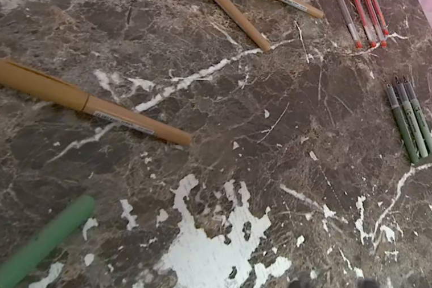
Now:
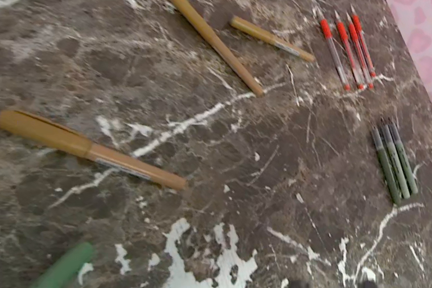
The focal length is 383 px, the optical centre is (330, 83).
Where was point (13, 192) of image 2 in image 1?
[8, 146]
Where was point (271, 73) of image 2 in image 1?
[279, 29]
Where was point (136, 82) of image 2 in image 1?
[134, 35]
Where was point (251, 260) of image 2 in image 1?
[265, 217]
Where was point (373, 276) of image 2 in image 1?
[391, 236]
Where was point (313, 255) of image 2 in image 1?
[329, 213]
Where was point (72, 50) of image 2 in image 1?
[64, 1]
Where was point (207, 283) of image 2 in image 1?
[219, 239]
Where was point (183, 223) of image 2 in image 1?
[191, 179]
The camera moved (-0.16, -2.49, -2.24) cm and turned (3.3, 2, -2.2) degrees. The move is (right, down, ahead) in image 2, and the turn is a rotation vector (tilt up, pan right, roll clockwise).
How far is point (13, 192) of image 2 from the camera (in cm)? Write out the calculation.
In image 1: (8, 146)
Lens distortion: small, but non-square pixels can throw off triangulation
Depth by eye ≈ 25.1 cm
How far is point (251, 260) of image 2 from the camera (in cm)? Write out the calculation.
In image 1: (265, 217)
Lens distortion: small, but non-square pixels can throw off triangulation
Depth by eye ≈ 35.8 cm
